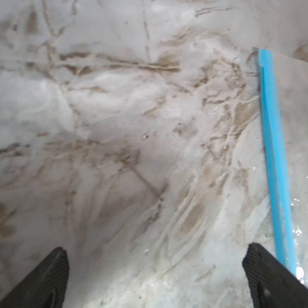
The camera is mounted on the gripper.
Needed: the hand-frame displacement taking the fingertips to the blue zipper seen at (272, 141). Answer in inches.
=> right by 4.0, then up by 0.1, then forward by 3.9
